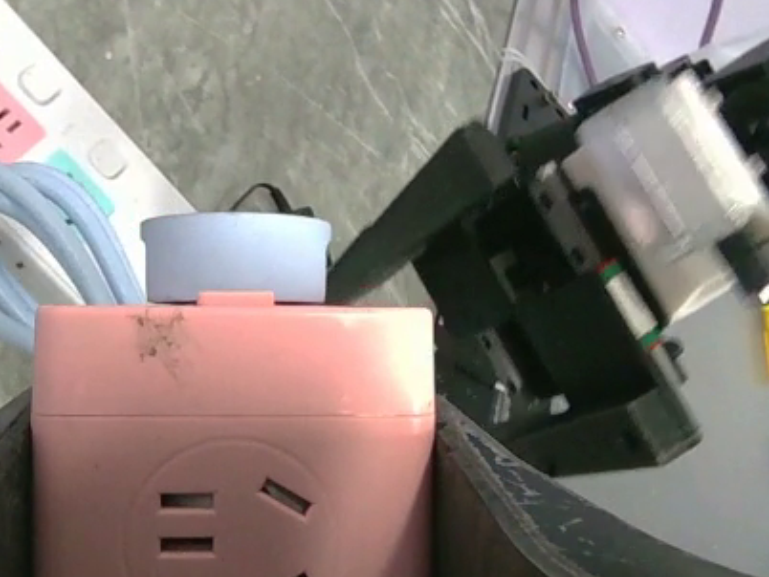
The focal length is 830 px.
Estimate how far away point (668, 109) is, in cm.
19.8
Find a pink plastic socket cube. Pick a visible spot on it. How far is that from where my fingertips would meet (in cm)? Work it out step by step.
Where the fingertips would meet: pixel (247, 406), depth: about 14.9 cm
Pink plastic socket cube: pixel (234, 409), depth: about 11.4 cm
Ahead = object depth - fingertip depth = 11.4 - 14.9 = -3.5 cm
Right of the fingertips: about 0.0 cm
Down from the fingertips: about -0.4 cm
Distance = sqrt(ahead^2 + right^2 + down^2) = sqrt((-3.5)^2 + 0.0^2 + (-0.4)^2) = 3.5 cm
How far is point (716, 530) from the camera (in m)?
0.675
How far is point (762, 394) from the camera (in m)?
0.803
